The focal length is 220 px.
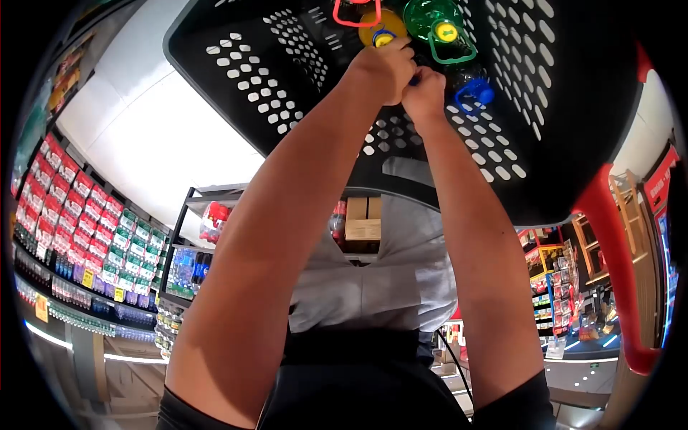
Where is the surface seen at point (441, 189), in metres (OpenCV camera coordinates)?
(0.108, -0.033, 0.243)

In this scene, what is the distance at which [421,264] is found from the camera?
348mm

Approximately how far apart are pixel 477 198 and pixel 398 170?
29.9cm

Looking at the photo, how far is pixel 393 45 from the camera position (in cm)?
22.8

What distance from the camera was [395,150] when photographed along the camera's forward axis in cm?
36.3

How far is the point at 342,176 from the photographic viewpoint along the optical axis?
17.1 centimetres

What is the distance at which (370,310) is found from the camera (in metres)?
0.337

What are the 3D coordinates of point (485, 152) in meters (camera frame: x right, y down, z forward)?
(0.212, -0.101, 0.286)

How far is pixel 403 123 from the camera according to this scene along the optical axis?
0.379 metres

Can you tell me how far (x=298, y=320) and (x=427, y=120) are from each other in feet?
1.299

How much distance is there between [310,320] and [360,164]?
0.981 ft

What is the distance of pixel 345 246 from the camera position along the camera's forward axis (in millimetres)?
1087

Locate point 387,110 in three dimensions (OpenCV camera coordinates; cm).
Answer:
(8.2, -23.0, 43.0)

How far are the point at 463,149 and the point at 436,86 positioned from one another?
113 millimetres

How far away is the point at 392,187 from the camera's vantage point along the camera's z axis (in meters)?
0.368

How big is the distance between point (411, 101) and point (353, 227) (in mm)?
776

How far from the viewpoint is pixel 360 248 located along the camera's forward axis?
3.639 ft
